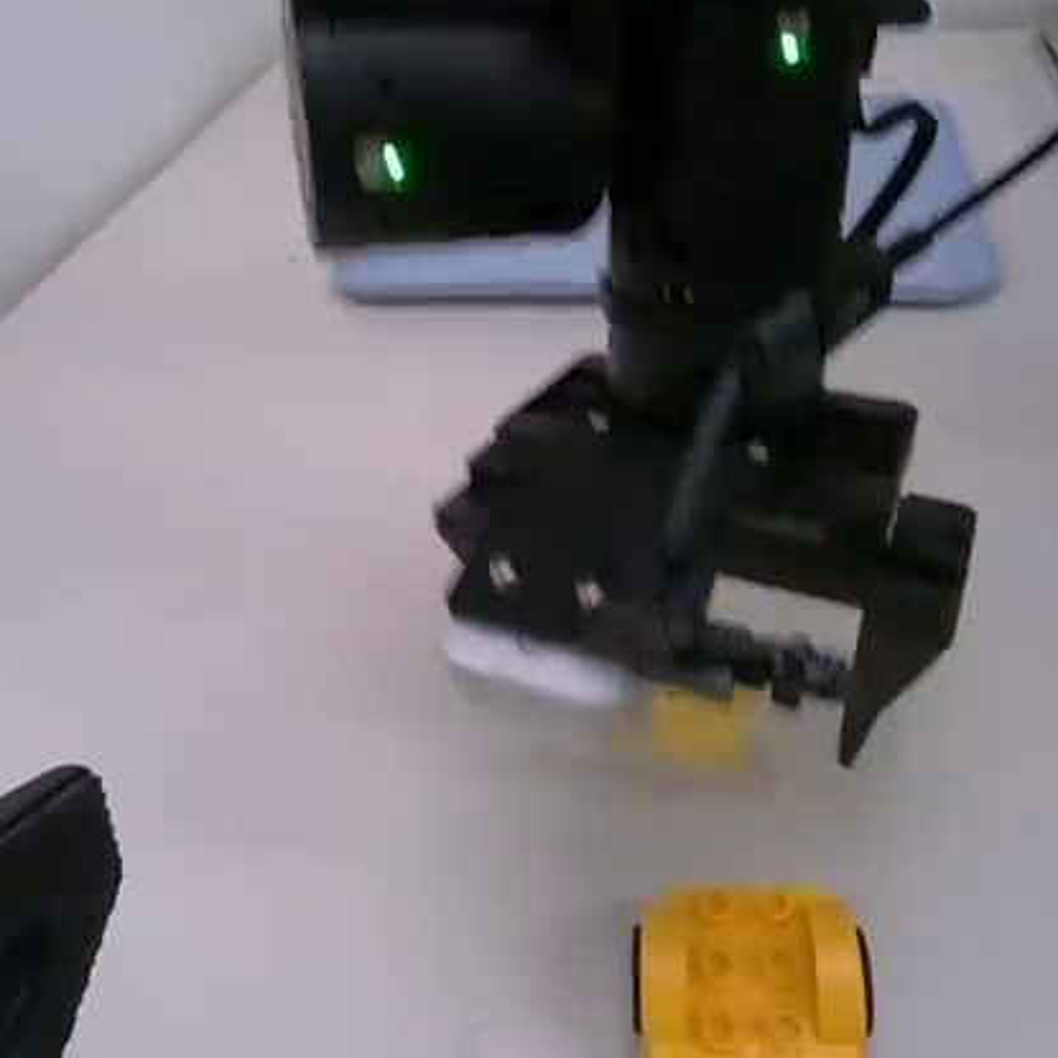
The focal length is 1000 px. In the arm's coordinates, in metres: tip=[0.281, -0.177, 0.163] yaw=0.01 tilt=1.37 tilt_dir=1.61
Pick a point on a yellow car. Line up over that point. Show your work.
Yellow car: pixel (753, 975)
Spot straight below the gripper: below the image
Gap right in the image ~ 0.016 m
Gap up in the image ~ 0.065 m
Image right, in the arm's axes = (cos(yaw), sin(yaw)) = (cos(0.01), sin(0.01)) = (1.000, 0.010)
Image up, in the arm's axes = (-sin(yaw), cos(yaw)) = (-0.010, 1.000)
Move = gap right * image right + gap up * image up = 0.016 * (1.000, 0.010) + 0.065 * (-0.010, 1.000) = (0.015, 0.065) m
Goal = tip + move = (0.281, -0.177) + (0.015, 0.065) = (0.296, -0.112) m
Length of the move = sqrt(0.015**2 + 0.065**2) = 0.067 m
Lined up to begin with (within 0.02 m)? 0.067 >= 0.02, so no
